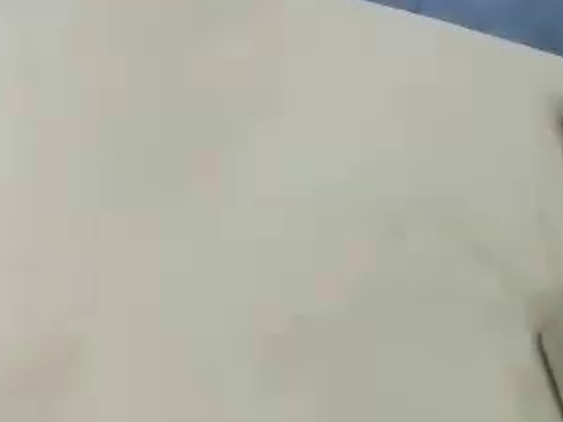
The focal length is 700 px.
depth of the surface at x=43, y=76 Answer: 456 mm.
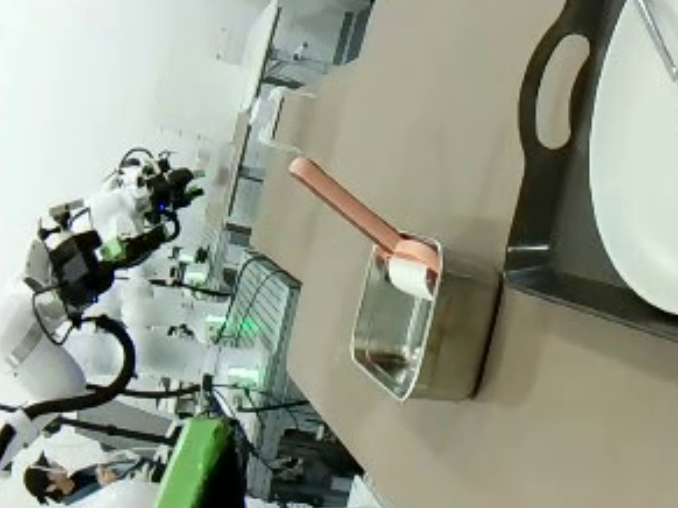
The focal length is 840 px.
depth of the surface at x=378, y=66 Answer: 1148 mm.
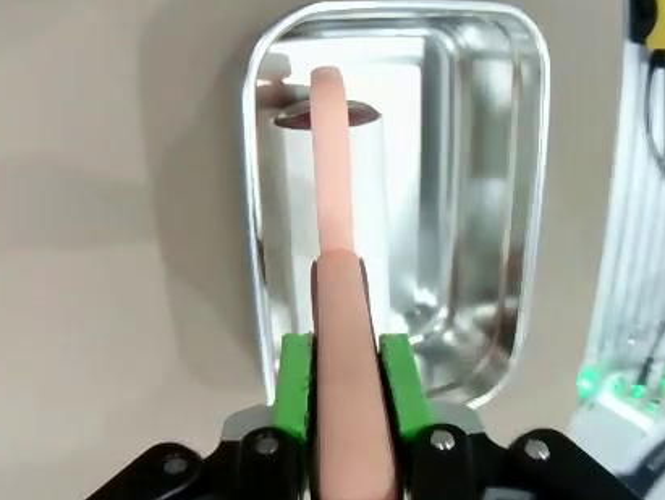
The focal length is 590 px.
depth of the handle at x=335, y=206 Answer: 173 mm.
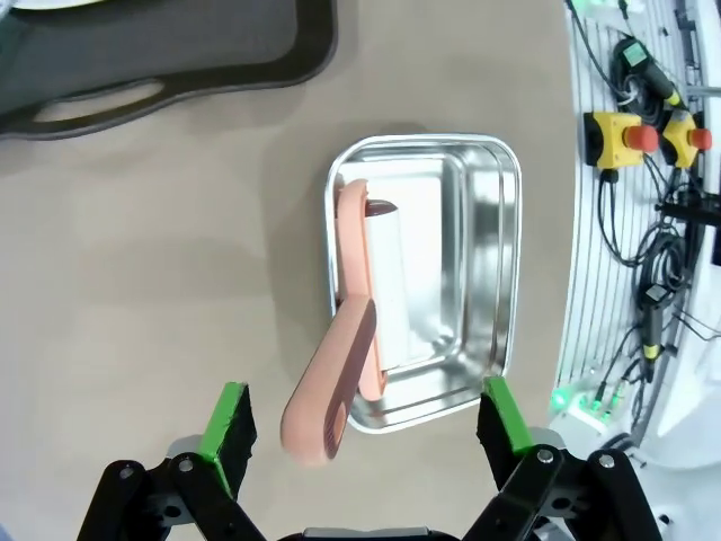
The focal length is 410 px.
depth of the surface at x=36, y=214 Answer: 201 mm.
